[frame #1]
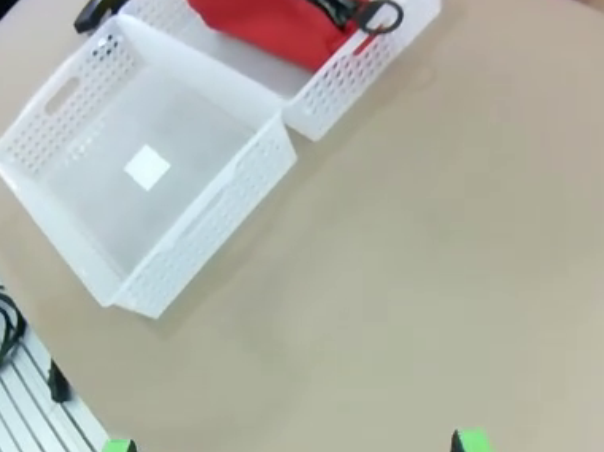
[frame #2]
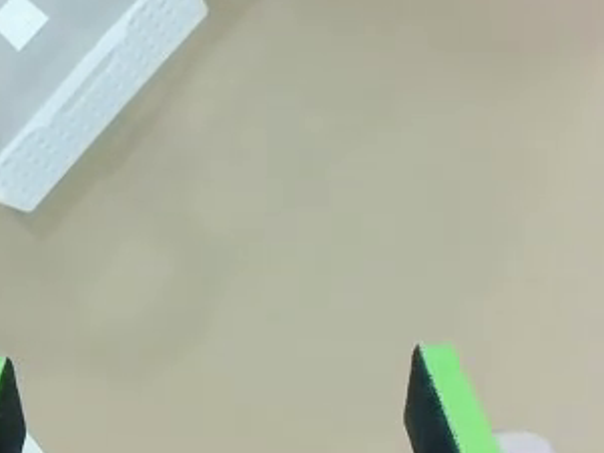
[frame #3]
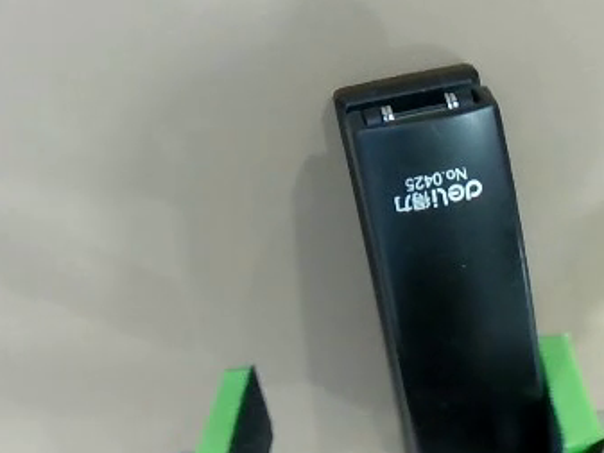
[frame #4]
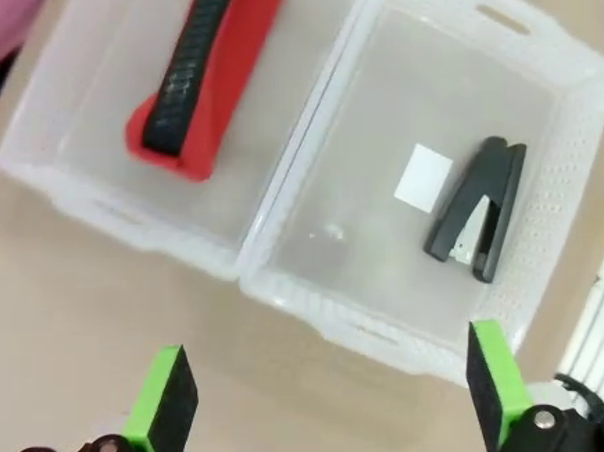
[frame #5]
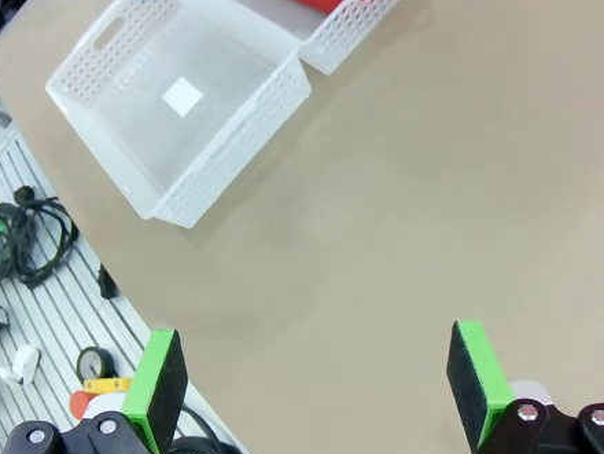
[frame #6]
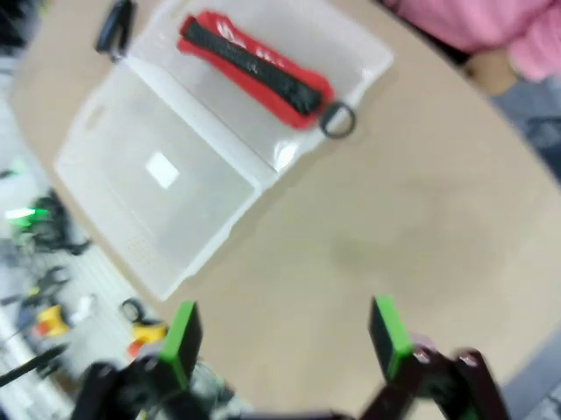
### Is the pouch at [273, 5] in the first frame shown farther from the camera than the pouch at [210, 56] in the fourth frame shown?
Yes.

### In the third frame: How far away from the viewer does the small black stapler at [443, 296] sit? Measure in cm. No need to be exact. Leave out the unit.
12

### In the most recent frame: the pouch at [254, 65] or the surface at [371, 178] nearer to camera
pouch at [254, 65]

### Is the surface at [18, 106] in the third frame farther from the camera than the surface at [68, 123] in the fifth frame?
No.

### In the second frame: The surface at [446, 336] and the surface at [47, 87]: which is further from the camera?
surface at [47, 87]

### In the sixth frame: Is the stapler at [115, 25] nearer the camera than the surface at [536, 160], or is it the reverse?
surface at [536, 160]

